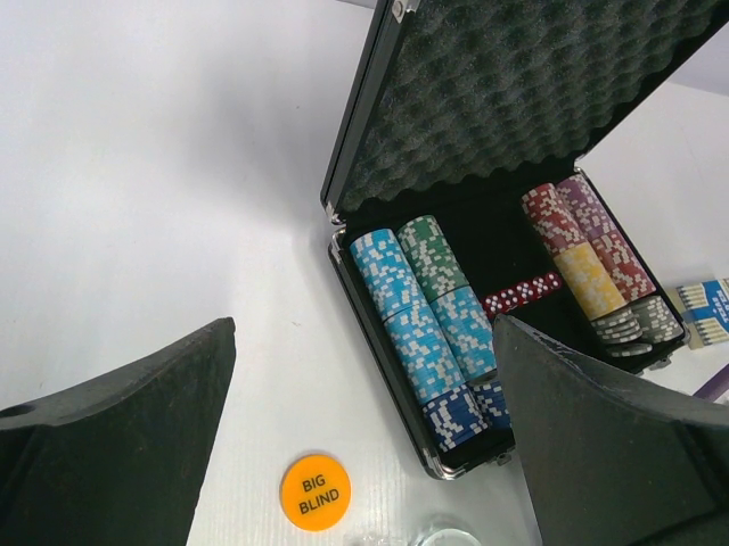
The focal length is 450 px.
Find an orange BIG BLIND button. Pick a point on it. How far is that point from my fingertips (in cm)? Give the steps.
Where the fingertips would meet: at (362, 329), depth: about 14.9 cm
Orange BIG BLIND button: at (314, 486), depth: about 31.0 cm
Forward = object depth - fingertip depth = 31.0 - 14.9 = 16.1 cm
Right of the fingertips: about -3.6 cm
Down from the fingertips: about 13.0 cm
Distance = sqrt(forward^2 + right^2 + down^2) = sqrt(16.1^2 + (-3.6)^2 + 13.0^2) = 21.0 cm
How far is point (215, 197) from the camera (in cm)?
38.2
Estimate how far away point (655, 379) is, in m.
0.429
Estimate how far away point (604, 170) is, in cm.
53.6
